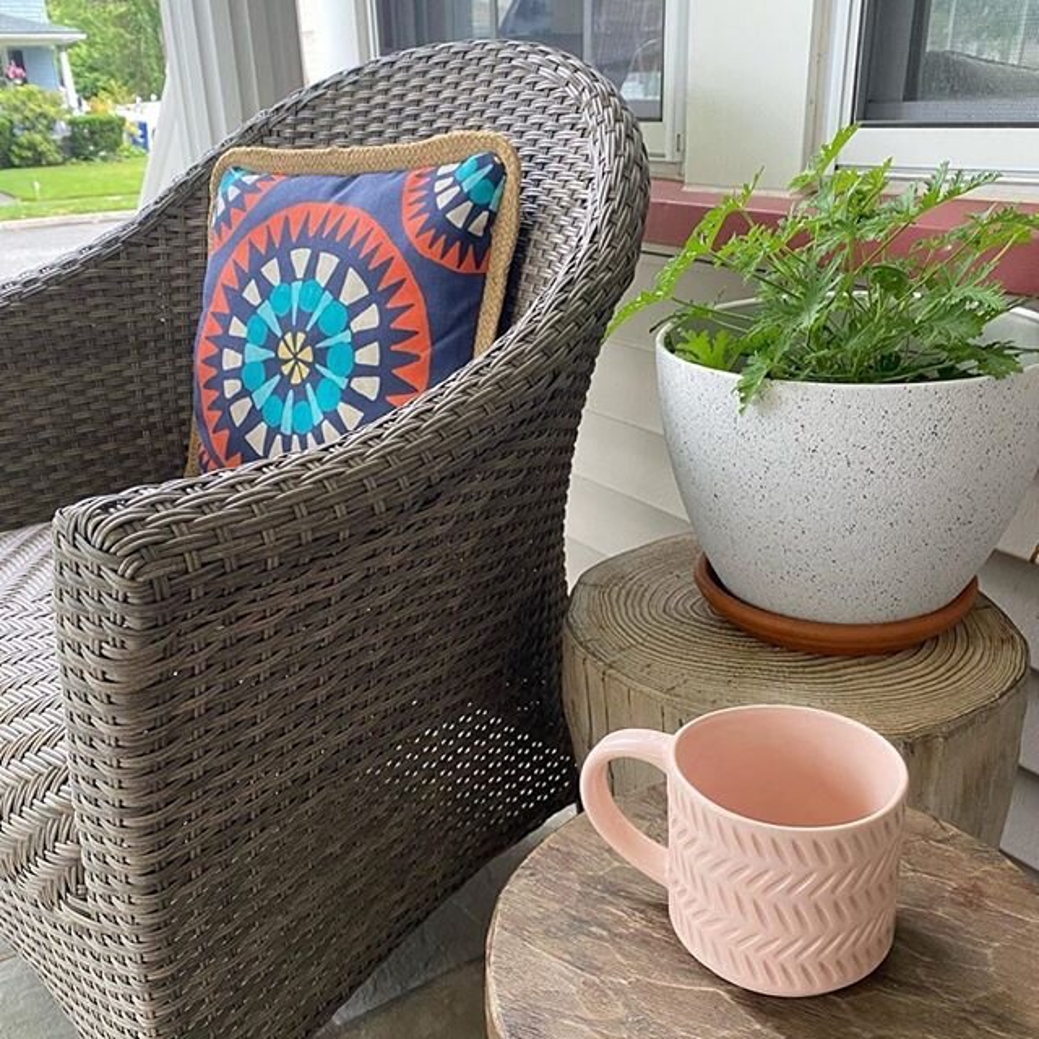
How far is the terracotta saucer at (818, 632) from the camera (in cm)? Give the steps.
Opposite edges: (696, 585), (971, 610)
True size ≈ 22.6 cm
Apparent size = sqrt((971 - 696)^2 + (610 - 585)^2) = 276 px
Focal length ≈ 1040 px
Distance = focal length * true size / apparent size = 1040 * 22.6 / 276 = 85.2 cm
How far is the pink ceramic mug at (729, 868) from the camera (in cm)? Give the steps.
Opposite edges: (582, 809), (906, 809)
True size ≈ 17.4 cm
Apparent size = 906 - 582 = 324 px
Distance = focal length * true size / apparent size = 1040 * 17.4 / 324 = 55.9 cm
